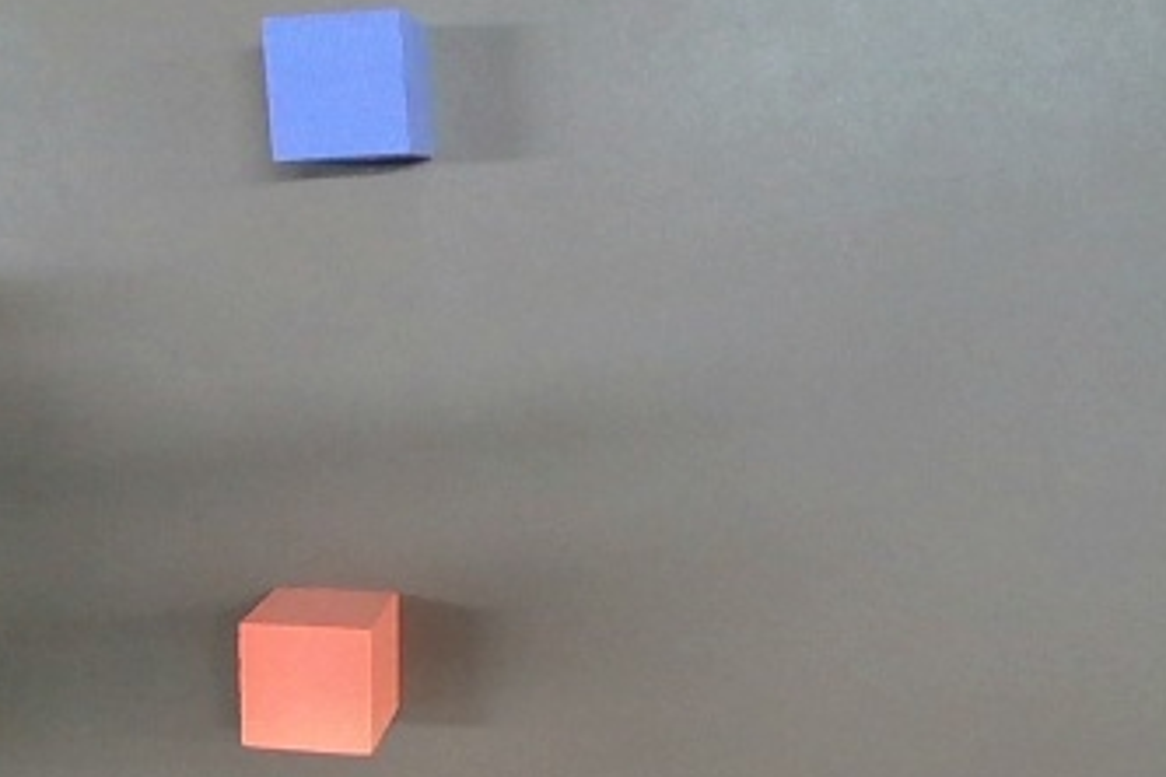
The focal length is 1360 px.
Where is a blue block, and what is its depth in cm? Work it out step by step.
Location: (348, 75)
Edge pixels: (344, 10), (353, 160)
Apparent span = √((353 − 344)² + (160 − 10)²) = 150 px
Actual span ≈ 6.3 cm
Distance from the camera = focal length × actual span / apparent span = 1360 × 6.3 / 150 = 57.1 cm
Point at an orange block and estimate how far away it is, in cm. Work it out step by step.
Location: (316, 642)
Edge pixels: (318, 589), (318, 750)
Apparent span = 750 − 589 = 161 px
Actual span ≈ 7.6 cm
Distance from the camera = focal length × actual span / apparent span = 1360 × 7.6 / 161 = 64.2 cm
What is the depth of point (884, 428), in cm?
62.7
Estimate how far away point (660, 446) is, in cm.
64.1
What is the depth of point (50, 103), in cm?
64.9
